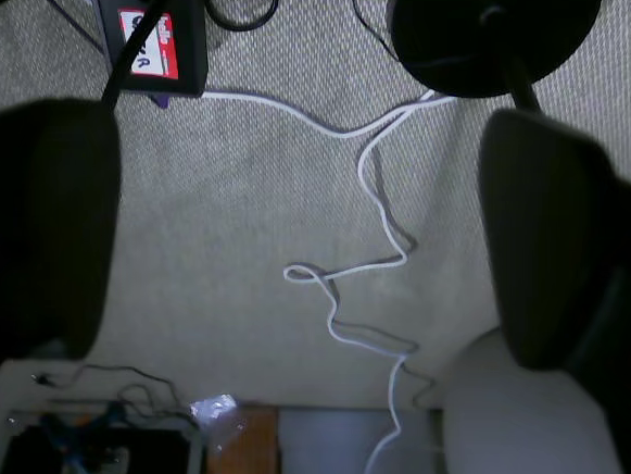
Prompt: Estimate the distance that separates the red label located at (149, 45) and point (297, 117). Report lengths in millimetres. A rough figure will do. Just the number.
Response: 244

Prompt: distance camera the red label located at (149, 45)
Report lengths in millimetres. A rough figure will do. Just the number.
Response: 557

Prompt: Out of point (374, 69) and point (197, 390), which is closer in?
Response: point (374, 69)

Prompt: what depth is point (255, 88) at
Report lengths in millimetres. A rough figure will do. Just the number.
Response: 719

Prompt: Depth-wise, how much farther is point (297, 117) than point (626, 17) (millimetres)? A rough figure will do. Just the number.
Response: 110

